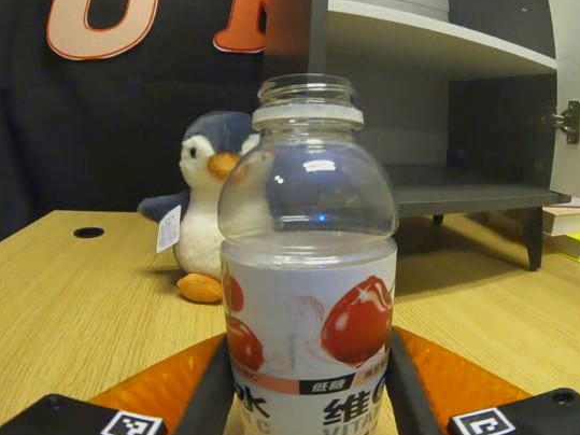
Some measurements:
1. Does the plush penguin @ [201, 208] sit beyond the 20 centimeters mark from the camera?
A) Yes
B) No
A
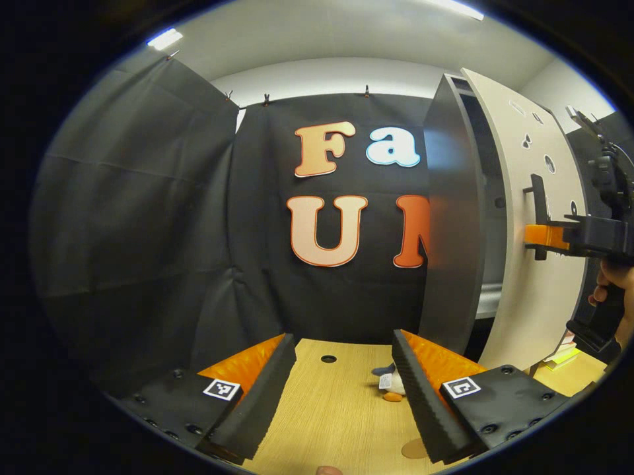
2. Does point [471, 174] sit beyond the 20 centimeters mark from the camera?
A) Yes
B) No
A
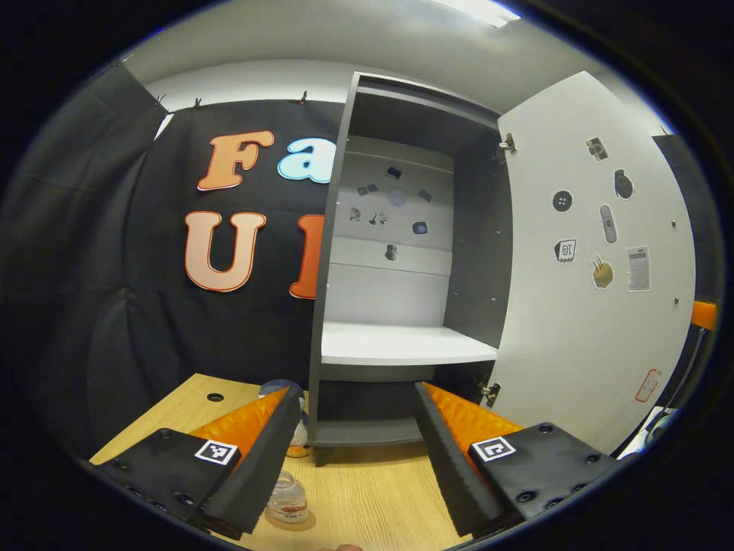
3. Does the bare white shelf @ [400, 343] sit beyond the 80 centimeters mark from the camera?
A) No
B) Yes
A
